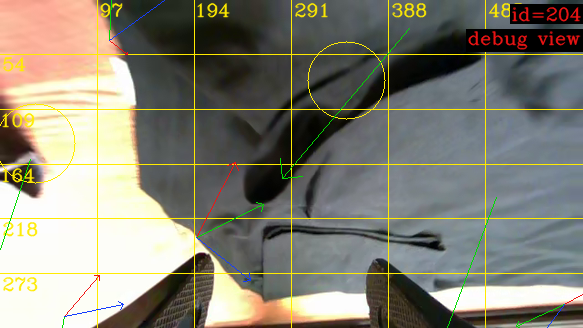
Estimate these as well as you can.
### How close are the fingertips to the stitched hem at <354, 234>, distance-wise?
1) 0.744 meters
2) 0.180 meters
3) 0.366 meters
2

